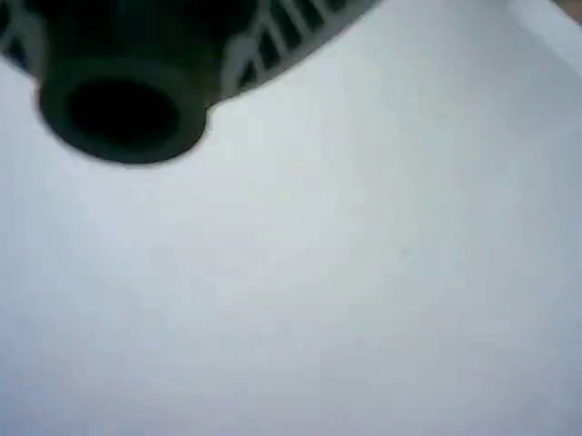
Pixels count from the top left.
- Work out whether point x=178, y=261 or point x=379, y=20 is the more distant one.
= point x=178, y=261
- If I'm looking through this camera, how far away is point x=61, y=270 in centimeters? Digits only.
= 22.9
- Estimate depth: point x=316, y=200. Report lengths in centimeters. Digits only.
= 22.0
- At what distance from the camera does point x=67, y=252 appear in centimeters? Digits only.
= 22.5
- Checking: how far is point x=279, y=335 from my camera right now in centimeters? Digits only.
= 24.9
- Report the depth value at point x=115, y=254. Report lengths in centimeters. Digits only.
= 22.7
